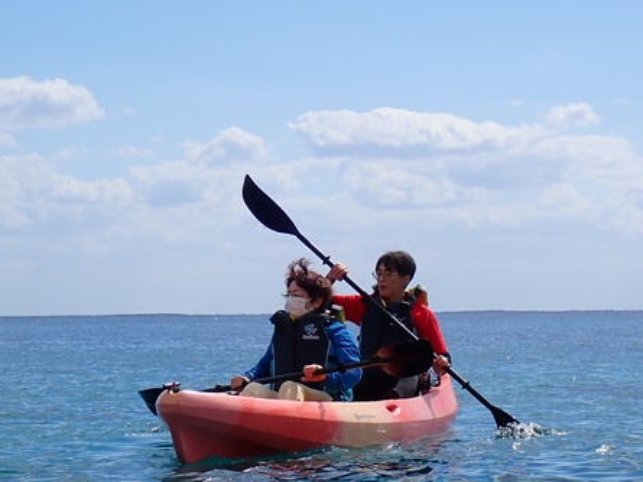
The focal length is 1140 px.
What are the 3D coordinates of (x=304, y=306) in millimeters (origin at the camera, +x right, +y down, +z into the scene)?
(-162, 611, 10568)

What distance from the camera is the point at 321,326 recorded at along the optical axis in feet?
34.7

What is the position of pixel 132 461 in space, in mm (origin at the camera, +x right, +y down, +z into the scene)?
(-1966, 2290, 11795)

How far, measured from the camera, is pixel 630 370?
105 ft

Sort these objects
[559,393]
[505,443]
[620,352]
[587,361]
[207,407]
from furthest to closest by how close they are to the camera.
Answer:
1. [620,352]
2. [587,361]
3. [559,393]
4. [505,443]
5. [207,407]

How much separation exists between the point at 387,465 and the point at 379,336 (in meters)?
1.57

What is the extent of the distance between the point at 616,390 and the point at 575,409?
521 centimetres

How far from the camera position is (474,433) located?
14226 mm

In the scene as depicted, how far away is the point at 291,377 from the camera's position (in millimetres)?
10657

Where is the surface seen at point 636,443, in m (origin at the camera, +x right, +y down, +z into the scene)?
(3.66, 2.36, 13.34)

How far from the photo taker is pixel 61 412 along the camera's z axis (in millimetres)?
19108

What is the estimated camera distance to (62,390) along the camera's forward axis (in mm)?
25095

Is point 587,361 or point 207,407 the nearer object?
point 207,407

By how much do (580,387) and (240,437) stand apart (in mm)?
15827

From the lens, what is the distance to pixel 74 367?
123ft

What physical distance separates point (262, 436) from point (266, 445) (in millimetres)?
151

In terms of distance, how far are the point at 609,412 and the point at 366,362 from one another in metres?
8.78

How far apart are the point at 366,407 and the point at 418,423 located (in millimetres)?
1096

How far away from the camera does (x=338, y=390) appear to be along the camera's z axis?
1123 centimetres

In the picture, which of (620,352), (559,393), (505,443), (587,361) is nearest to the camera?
(505,443)

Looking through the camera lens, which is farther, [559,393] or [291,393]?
[559,393]

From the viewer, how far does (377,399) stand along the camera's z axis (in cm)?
1200

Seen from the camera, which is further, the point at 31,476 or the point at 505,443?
the point at 505,443
